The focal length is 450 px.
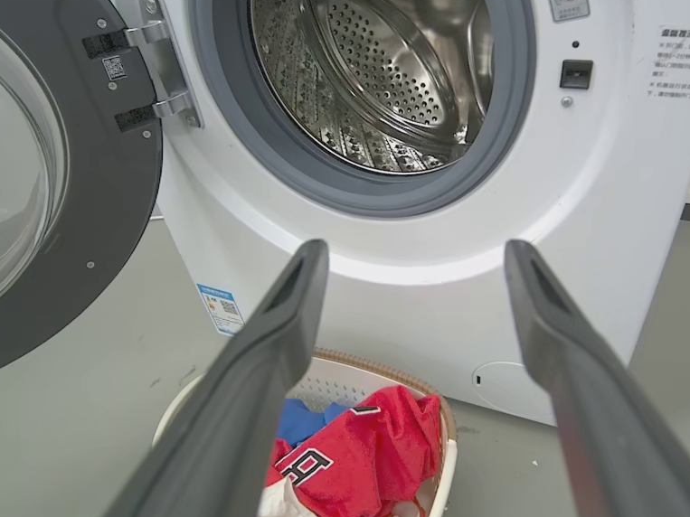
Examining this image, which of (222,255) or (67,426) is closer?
(222,255)

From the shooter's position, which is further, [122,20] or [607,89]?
[122,20]

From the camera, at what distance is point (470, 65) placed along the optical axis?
69.7 centimetres

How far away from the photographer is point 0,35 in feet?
1.246

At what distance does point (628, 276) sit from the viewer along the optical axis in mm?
377

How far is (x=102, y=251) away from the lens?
51.2 centimetres

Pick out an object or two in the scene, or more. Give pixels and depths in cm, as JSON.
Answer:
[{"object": "laundry basket", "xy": [349, 381], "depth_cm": 57.2}]

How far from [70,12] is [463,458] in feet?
2.118

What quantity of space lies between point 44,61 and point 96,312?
0.649 metres

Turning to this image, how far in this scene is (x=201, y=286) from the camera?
719 millimetres

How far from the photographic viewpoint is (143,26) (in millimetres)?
454

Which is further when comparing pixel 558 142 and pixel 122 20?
pixel 122 20

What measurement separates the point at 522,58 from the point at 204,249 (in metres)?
0.485

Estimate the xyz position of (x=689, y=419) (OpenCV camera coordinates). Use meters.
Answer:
(0.468, 0.224, 0.558)

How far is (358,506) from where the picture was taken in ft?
1.494

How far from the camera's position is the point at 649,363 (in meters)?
0.633

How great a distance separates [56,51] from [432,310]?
1.451 ft

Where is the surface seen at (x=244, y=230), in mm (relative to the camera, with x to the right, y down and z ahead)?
(-125, -37, 584)
